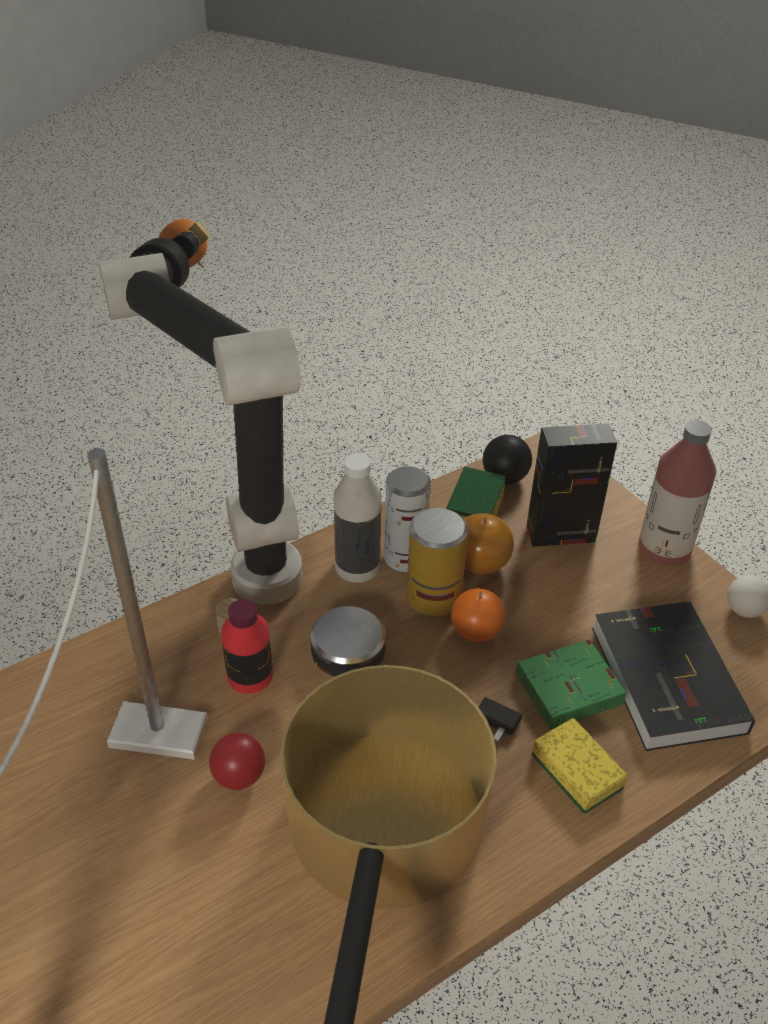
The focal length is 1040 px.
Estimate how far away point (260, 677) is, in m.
1.142
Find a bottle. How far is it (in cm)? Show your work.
Pixel: (357, 521)
Edges: (334, 518), (380, 518)
Size in the image = 380 - 334 = 46 px
Real size: about 5.4 cm
Distance = focal length * real size / size in the image = 1040 * 5.4 / 46 = 122.1 cm
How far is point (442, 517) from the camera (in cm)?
118.8
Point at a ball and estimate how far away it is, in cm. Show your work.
Pixel: (508, 458)
Edges: (498, 473), (520, 439)
Size in the image = sqrt((520 - 498)^2 + (473 - 439)^2) = 40 px
Real size: about 5.4 cm
Distance = focal length * real size / size in the image = 1040 * 5.4 / 40 = 140.4 cm
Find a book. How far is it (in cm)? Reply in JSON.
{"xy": [671, 676], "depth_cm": 114.8}
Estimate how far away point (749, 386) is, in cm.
280.4
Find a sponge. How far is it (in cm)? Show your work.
Pixel: (579, 765)
Edges: (550, 732), (608, 797)
Size in the image = sqrt((608 - 550)^2 + (797 - 732)^2) = 87 px
Real size: about 8.7 cm
Distance = focal length * real size / size in the image = 1040 * 8.7 / 87 = 104.0 cm
